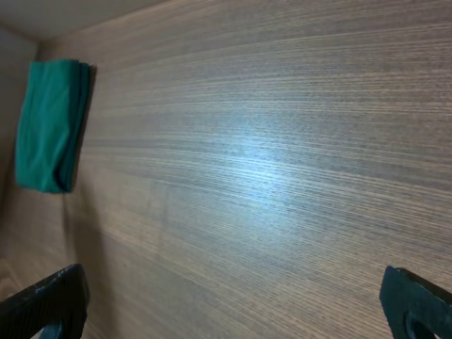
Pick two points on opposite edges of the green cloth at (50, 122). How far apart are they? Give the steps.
Real size ≈ 24.8 cm
Endpoints: (39, 189), (62, 60)
Size in the image = √((62 − 39)² + (189 − 60)²) = 131 px
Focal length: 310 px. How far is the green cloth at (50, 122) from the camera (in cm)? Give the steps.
Distance = focal length × real size ÷ size in the image = 310 × 24.8 ÷ 131 = 58.7 cm
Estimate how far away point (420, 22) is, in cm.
25.1
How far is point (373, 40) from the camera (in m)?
0.27
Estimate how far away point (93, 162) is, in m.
0.53
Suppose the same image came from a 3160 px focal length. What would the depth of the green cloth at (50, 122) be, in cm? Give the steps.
Distance = focal length × real size ÷ size in the image = 3160 × 24.8 ÷ 131 = 598.2 cm
